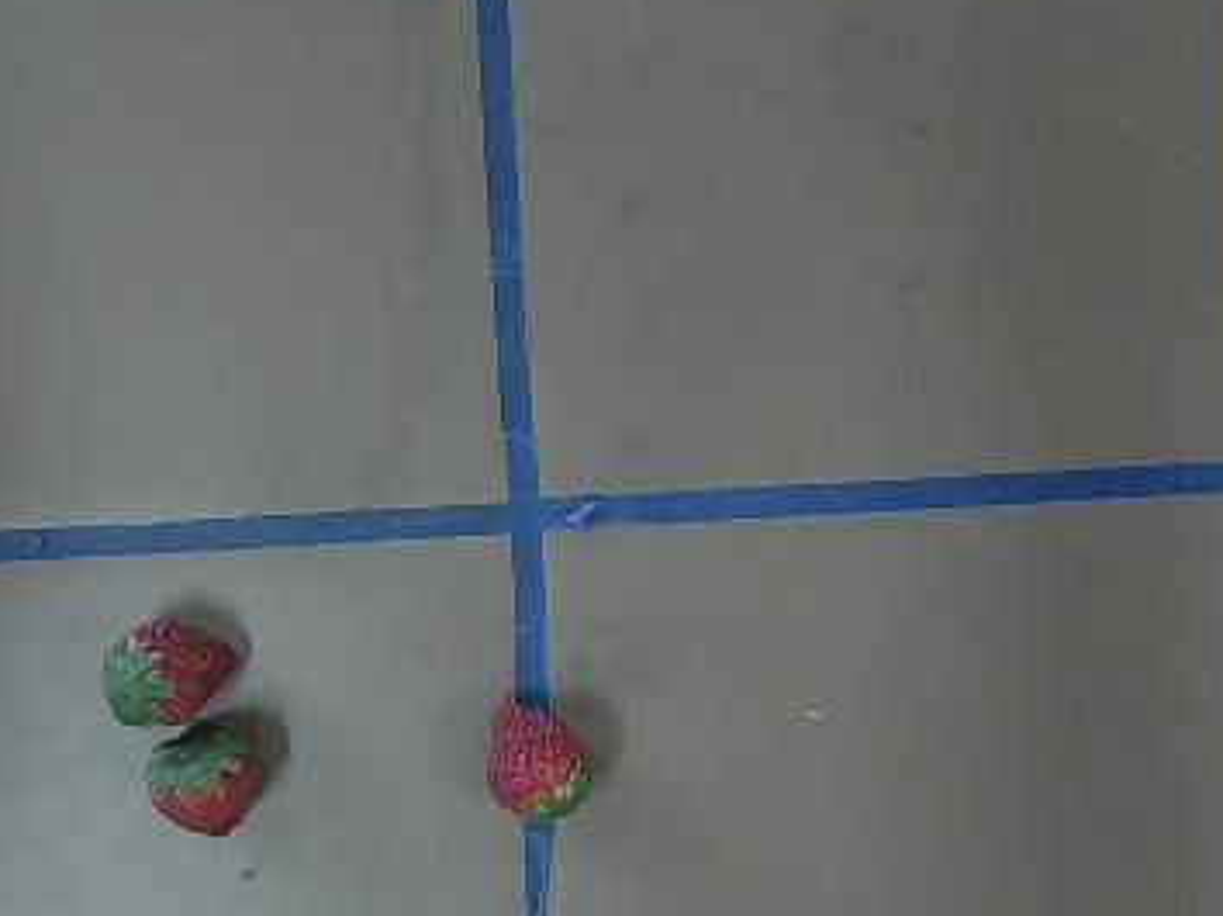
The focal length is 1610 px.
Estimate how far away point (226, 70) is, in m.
0.498
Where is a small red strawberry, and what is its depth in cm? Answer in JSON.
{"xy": [167, 672], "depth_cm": 47.8}
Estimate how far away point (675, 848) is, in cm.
51.2
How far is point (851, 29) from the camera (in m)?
0.499
